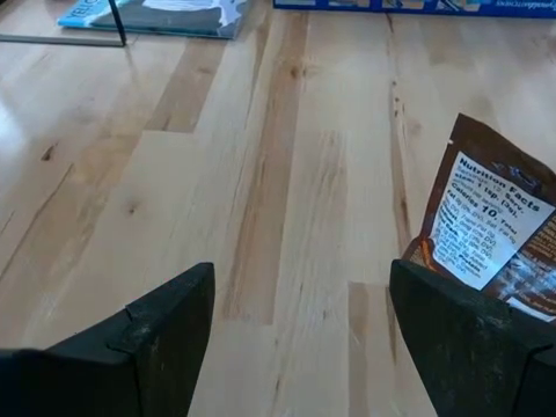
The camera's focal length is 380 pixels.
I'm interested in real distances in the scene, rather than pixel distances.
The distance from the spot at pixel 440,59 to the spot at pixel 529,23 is 15.1 cm.
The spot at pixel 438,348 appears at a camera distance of 8.1 cm.
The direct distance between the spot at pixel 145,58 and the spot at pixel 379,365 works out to 37.1 cm.
